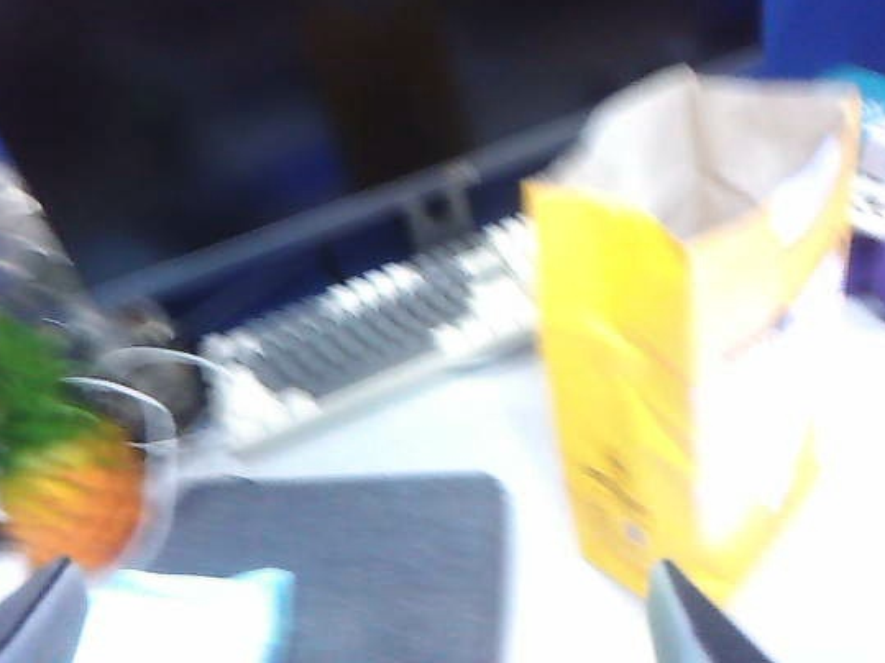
Operator: Is the bag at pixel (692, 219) left or right of the robot hand? Reply in plain English.
Robot: Right, I think.
Operator: Advance the TCP 200 millimeters along its approach direction: would it remain short of the bag?
Robot: yes
